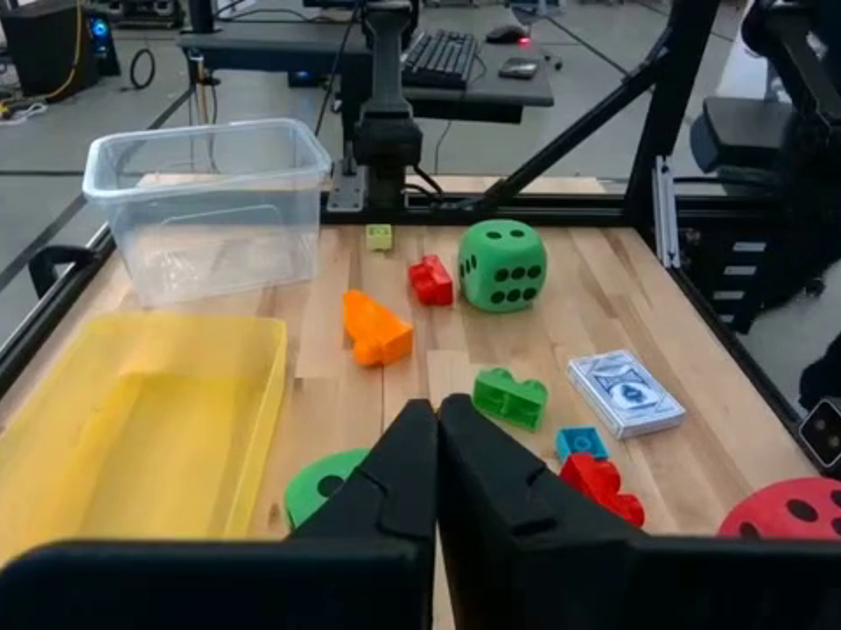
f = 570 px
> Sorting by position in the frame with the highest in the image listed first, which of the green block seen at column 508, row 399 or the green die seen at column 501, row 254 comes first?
the green die
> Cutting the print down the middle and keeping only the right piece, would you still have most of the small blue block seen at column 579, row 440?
yes
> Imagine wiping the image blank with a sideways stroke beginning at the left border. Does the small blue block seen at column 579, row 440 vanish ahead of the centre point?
no
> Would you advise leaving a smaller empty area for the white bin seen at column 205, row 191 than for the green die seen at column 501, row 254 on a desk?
no
